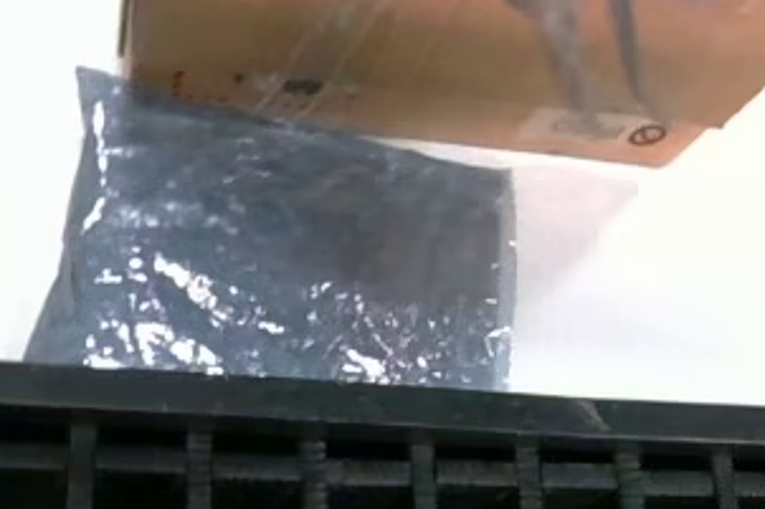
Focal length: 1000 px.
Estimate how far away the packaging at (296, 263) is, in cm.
48.9
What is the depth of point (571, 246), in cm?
53.4
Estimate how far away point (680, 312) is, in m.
0.53
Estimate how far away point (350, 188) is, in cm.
50.5
